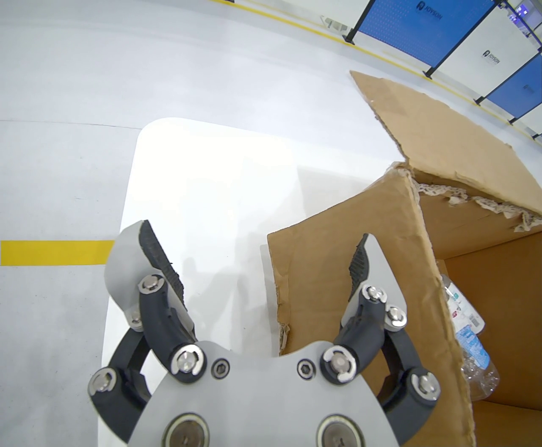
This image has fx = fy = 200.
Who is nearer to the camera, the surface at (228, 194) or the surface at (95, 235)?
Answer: the surface at (228, 194)
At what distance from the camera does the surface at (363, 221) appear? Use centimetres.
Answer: 13.3 centimeters
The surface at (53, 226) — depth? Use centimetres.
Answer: 74.0 centimeters
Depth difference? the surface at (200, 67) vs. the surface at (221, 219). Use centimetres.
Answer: 108.3 centimeters
